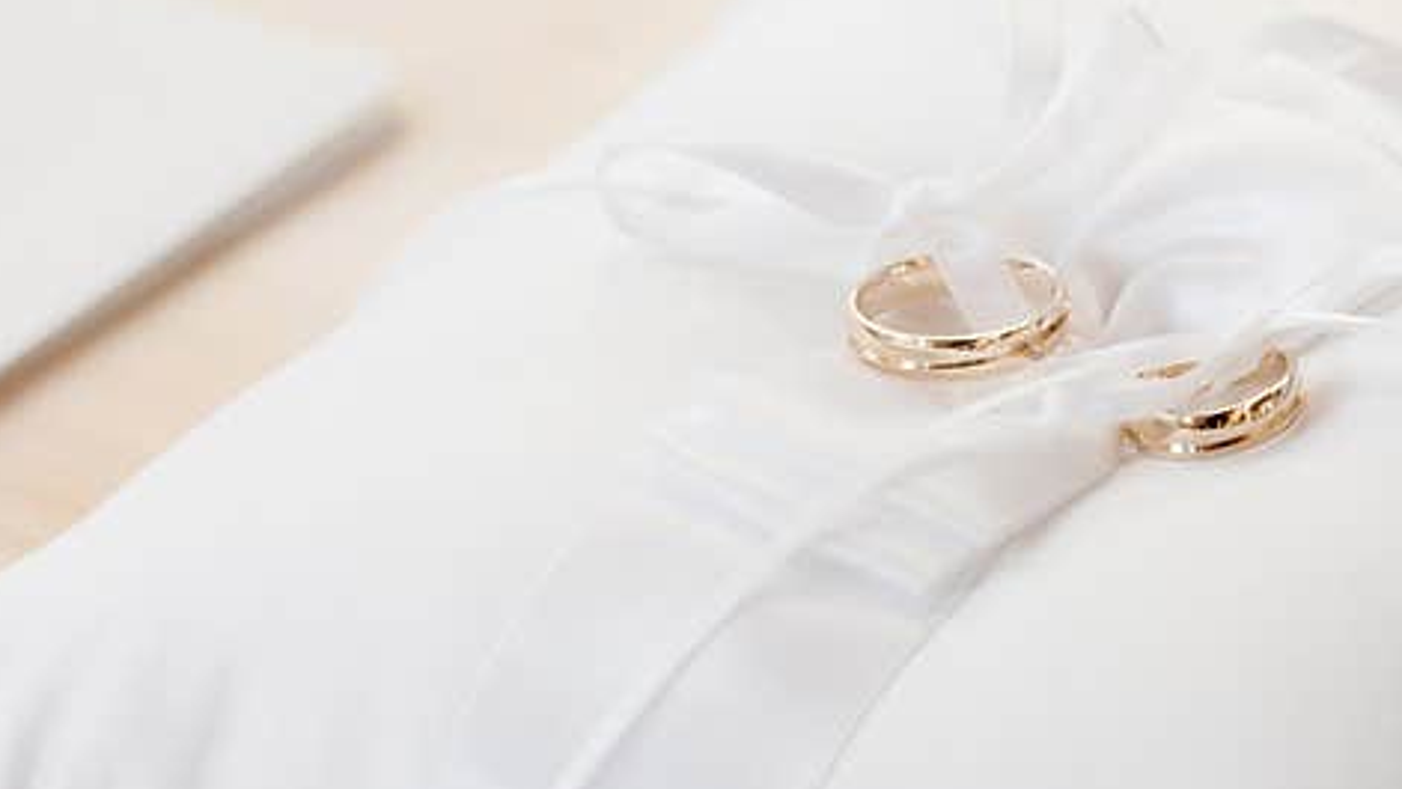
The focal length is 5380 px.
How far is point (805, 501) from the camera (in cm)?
49.8
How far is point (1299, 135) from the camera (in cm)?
53.7
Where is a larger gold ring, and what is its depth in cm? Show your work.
Position in the image: (930, 320)
Endpoints: (849, 323), (1064, 314)
Span in pixels = sqrt((1064 - 849)**2 + (323 - 314)**2) = 215 px
Real span ~ 2.1 cm
Depth = focal length * real span / span in pixels = 5380 * 2.1 / 215 = 52.5 cm
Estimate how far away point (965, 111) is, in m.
0.561
